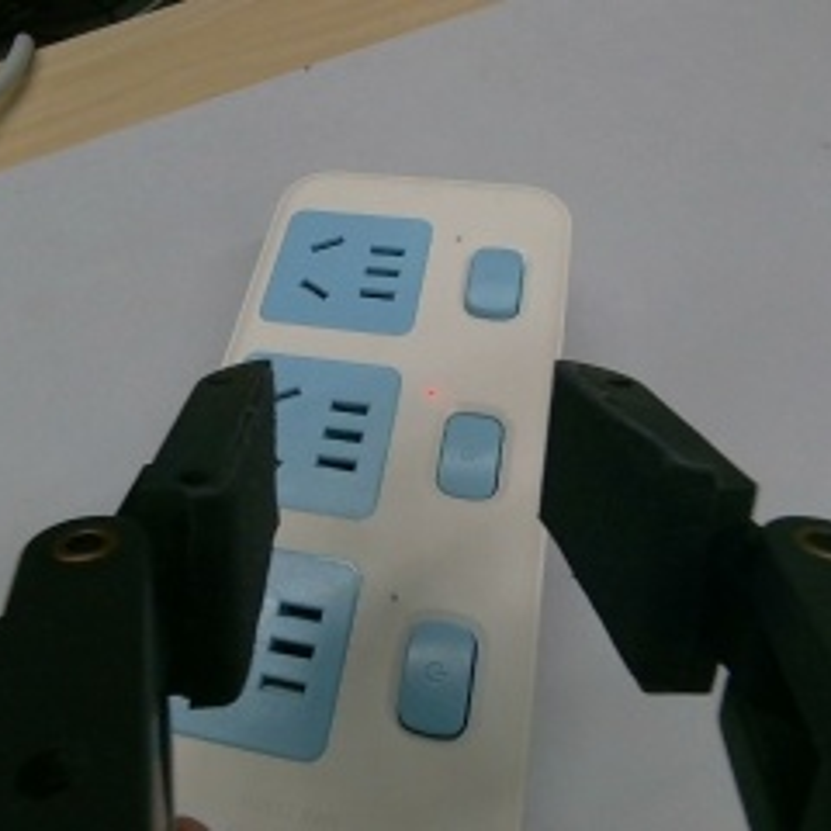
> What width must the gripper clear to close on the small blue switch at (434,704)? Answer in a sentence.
To grasp the small blue switch at (434,704), the gripper must open about 0.011 metres.
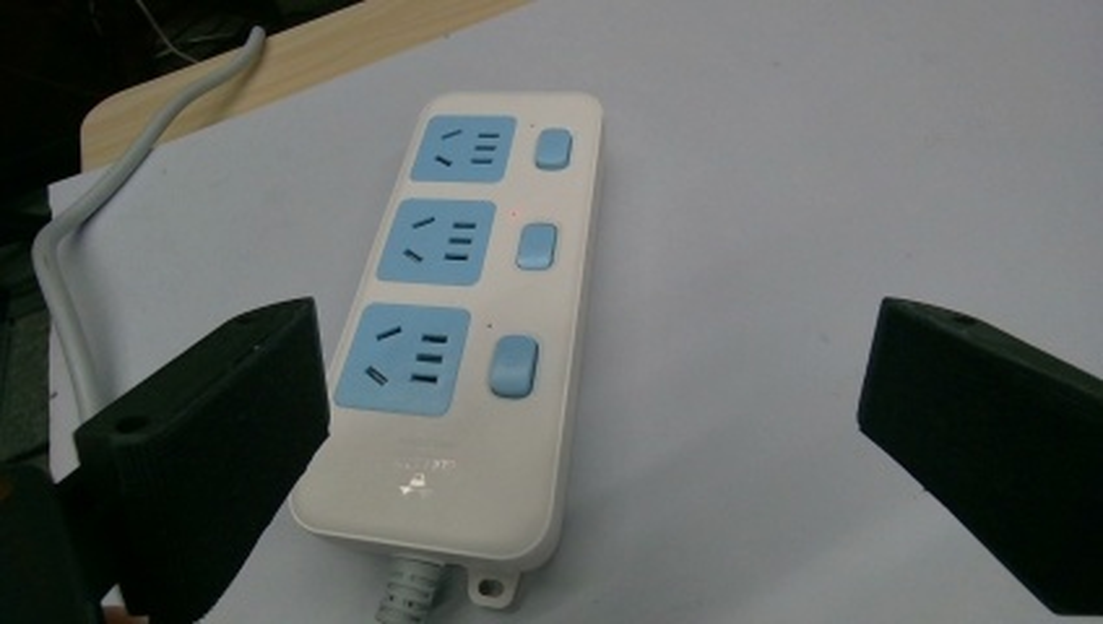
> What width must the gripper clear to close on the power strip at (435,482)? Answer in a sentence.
To grasp the power strip at (435,482), the gripper must open about 0.072 metres.
